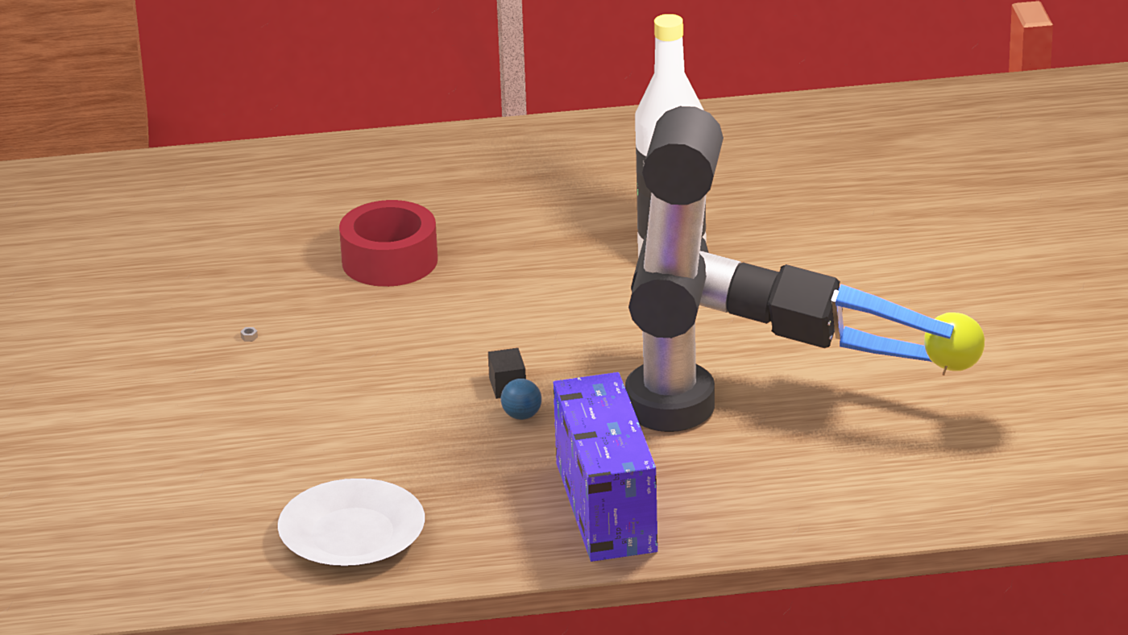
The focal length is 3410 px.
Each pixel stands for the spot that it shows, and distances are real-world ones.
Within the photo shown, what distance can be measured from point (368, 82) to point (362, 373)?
2144 millimetres

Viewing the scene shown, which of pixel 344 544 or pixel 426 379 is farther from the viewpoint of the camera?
pixel 426 379

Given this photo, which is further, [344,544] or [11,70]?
[11,70]

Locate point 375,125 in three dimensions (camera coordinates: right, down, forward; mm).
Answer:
(-311, -316, 5612)

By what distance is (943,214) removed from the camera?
3.88m

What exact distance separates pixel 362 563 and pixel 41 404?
0.48 m

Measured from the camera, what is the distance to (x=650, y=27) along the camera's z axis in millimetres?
5871

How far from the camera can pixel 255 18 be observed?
594.3cm

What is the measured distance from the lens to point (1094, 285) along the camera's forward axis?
3.75m

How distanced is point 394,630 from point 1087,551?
4.395ft

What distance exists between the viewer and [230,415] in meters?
3.58

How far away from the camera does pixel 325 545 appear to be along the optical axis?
3.38 m

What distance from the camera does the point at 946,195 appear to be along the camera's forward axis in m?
3.92

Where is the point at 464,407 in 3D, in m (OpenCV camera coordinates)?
(-0.104, 0.094, 3.583)

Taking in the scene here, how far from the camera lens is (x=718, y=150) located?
339.8cm

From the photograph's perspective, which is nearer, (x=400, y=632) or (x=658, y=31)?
(x=658, y=31)

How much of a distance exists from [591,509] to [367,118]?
94.42 inches

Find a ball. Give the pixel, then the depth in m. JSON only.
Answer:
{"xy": [521, 399], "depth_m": 3.533}
